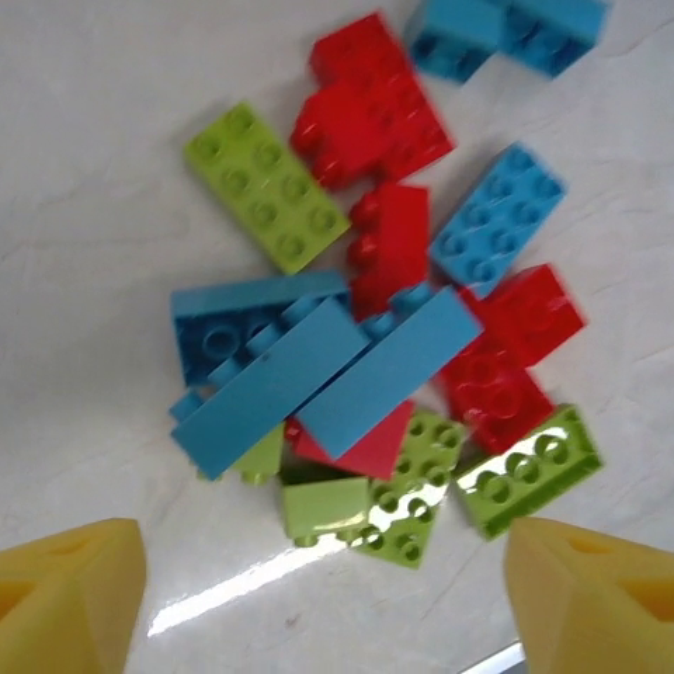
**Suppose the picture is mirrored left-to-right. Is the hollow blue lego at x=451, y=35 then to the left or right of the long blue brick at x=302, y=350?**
Left.

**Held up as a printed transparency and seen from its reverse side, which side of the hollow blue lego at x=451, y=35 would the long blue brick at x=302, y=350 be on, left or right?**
Right.

